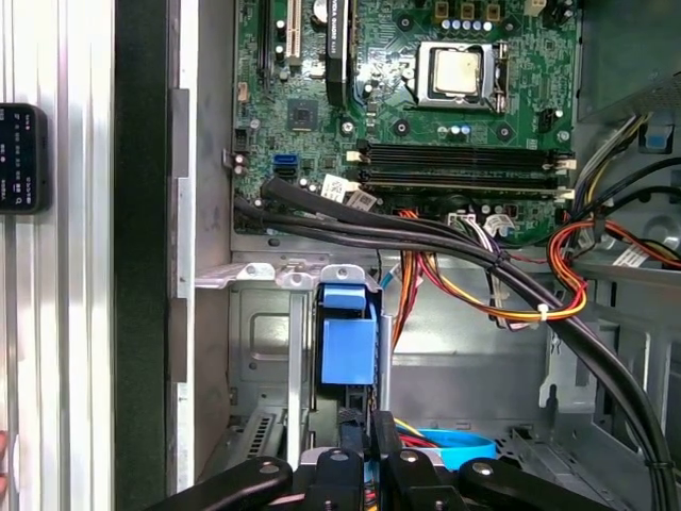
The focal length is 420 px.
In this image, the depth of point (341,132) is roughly 11.9 in.
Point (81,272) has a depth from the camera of 12.7 in.
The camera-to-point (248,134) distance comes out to 11.5 in.
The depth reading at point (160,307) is 5.9 in.
